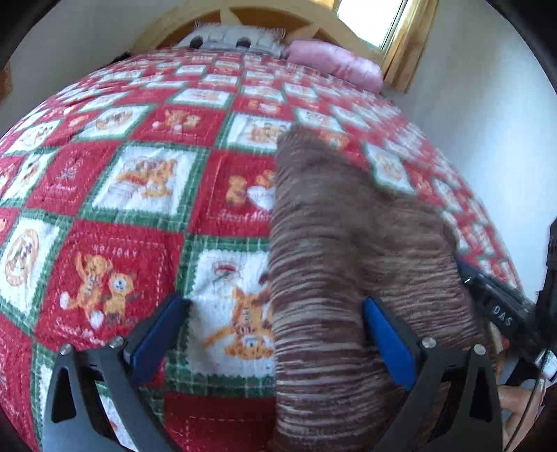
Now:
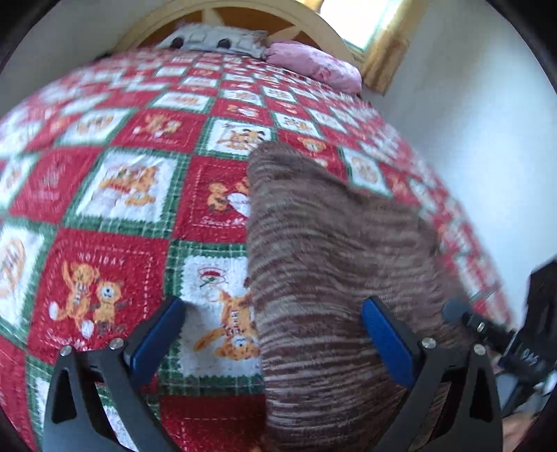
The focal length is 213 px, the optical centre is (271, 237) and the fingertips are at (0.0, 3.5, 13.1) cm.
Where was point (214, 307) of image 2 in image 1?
[226, 303]
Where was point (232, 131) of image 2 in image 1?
[253, 125]
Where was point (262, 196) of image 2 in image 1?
[293, 184]
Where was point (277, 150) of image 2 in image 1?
[309, 136]
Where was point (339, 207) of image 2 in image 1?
[366, 203]
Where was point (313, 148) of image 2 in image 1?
[337, 143]
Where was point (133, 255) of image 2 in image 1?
[147, 246]
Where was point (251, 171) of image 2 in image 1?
[282, 157]
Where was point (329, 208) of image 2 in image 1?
[356, 203]
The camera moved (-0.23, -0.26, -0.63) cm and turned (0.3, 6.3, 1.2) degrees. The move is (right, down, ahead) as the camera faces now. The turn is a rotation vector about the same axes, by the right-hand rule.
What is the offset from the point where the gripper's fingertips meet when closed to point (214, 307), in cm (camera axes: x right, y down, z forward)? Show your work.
Match in image 1: (226, 303)
Lens distortion: too large to triangulate
Depth ≈ 11.2 cm
Right of the camera ≈ -3.2 cm
Down from the camera ≈ 3.9 cm
Offset = (right, down, depth) − fingertips = (-3.2, 3.9, 11.2) − (0.0, 3.5, 13.1) = (-3.2, 0.4, -1.9) cm
If I closed now, would that point be between the fingertips? maybe
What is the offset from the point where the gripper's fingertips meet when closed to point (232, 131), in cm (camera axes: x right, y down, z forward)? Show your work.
Match in image 1: (253, 125)
Lens distortion: too large to triangulate
Depth ≈ 22.8 cm
Right of the camera ≈ -4.7 cm
Down from the camera ≈ -12.5 cm
Offset = (right, down, depth) − fingertips = (-4.7, -12.5, 22.8) − (0.0, 3.5, 13.1) = (-4.7, -16.0, 9.7) cm
If I closed now, would that point be between the fingertips? no
